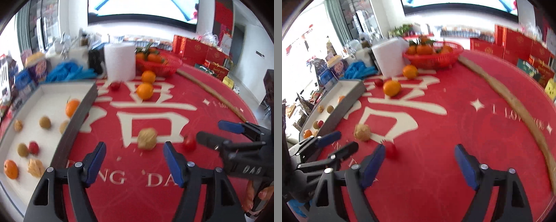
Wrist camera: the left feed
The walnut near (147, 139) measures 2.7 cm across.
